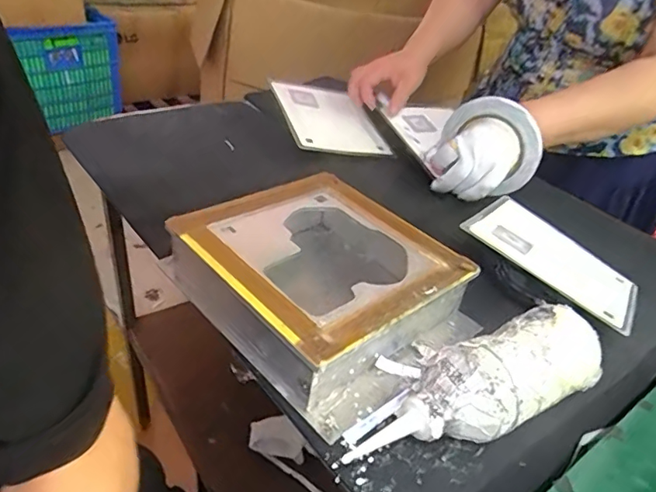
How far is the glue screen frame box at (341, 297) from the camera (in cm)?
48.3
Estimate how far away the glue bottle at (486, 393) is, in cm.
38.3
